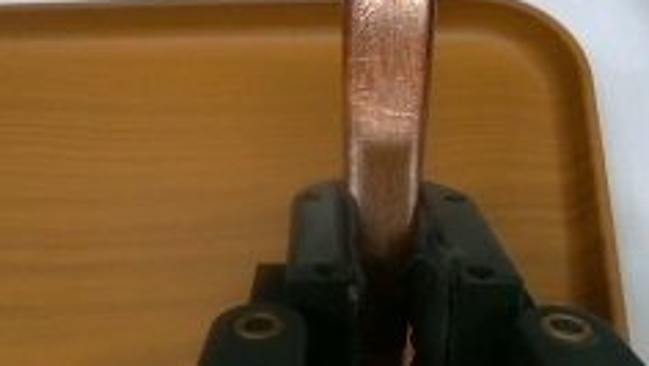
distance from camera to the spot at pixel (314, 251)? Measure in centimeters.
approximately 8.1 cm
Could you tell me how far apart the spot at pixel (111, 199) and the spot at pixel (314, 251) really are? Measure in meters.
approximately 0.114 m
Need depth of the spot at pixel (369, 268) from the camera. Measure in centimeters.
approximately 9.0 cm
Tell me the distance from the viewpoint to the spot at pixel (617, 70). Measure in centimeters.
approximately 18.1 cm
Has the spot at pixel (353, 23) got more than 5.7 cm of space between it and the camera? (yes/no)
yes
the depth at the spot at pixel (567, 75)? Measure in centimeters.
approximately 17.2 cm
